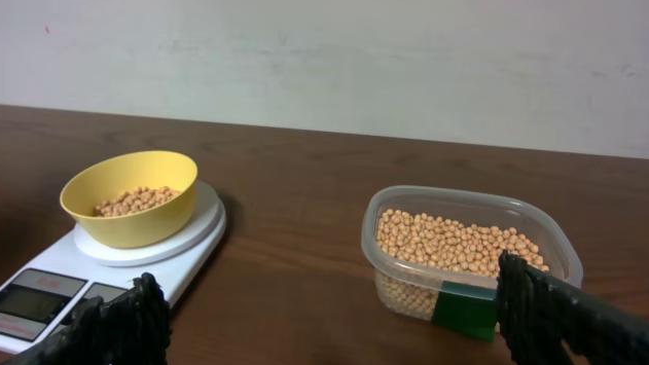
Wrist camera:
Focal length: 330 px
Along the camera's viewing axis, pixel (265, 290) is 0.311 m out.
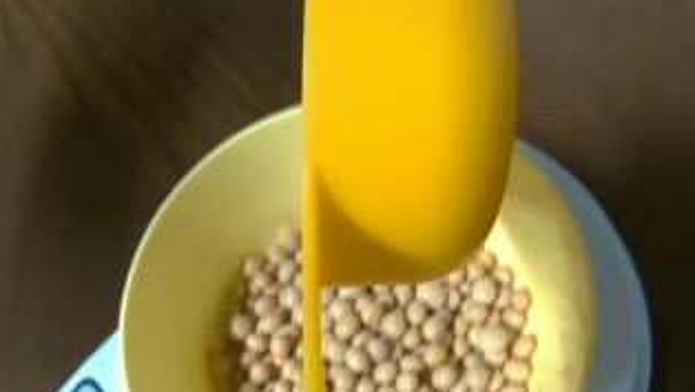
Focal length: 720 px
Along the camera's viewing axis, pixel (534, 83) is 0.297 m out.
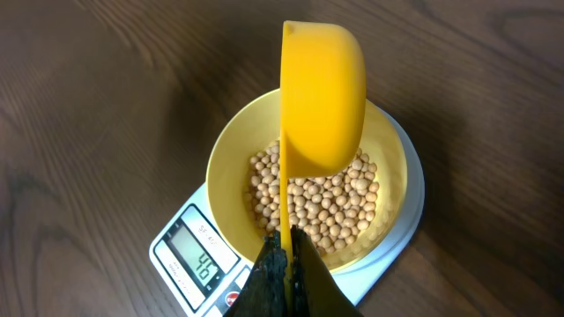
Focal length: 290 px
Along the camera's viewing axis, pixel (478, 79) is 0.252 m out.
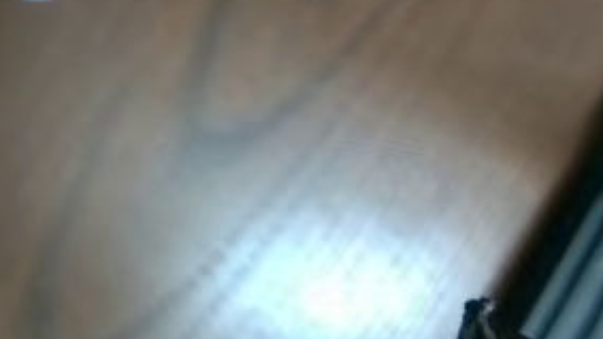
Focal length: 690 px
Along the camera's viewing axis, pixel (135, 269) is 0.285 m out.
